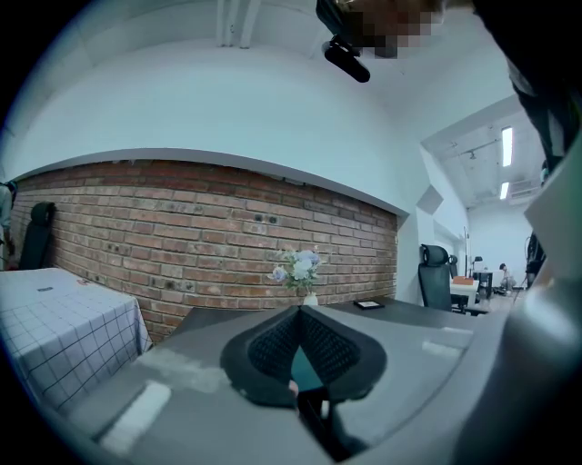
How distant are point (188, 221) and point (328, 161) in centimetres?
72.1

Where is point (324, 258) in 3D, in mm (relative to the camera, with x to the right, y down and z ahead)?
(165, 132, 722)

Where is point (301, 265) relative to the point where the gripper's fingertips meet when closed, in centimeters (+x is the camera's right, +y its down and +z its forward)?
(1.9, 5.6, 35.2)

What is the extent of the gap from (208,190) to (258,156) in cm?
27.5

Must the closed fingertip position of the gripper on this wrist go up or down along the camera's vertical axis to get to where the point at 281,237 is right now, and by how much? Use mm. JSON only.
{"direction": "up", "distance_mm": 36}

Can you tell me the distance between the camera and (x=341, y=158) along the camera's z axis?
67.1cm

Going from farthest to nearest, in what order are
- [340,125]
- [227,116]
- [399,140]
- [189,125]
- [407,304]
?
[399,140], [340,125], [407,304], [227,116], [189,125]

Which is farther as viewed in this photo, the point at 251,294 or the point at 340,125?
the point at 340,125

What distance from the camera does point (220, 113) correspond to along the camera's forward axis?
467 mm

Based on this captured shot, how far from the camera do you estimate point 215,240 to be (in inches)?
21.65

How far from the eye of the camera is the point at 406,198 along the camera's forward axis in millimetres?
890

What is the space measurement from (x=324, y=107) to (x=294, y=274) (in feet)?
3.29

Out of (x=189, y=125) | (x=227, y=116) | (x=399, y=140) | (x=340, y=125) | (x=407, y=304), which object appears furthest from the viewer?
(x=399, y=140)

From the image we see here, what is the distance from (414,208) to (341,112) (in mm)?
898

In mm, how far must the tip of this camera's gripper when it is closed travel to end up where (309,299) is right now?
453

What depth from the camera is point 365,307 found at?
2.057 feet

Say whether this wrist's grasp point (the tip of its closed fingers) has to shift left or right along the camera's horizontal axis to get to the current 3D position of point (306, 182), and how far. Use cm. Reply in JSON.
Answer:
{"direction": "right", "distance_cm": 5.6}

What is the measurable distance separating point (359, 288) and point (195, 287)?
89.6 centimetres

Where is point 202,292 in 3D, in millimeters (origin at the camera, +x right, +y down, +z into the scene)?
(-393, 256, 502)

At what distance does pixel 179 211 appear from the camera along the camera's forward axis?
502mm

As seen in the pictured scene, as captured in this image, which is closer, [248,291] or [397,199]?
[248,291]

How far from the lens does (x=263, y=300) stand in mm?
591

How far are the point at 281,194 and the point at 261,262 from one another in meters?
0.35

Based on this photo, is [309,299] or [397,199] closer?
[309,299]

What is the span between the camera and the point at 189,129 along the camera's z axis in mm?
417

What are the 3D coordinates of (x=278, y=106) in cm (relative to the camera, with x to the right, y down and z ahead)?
(-7.8, -68.1, 57.3)

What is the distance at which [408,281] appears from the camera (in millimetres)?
819
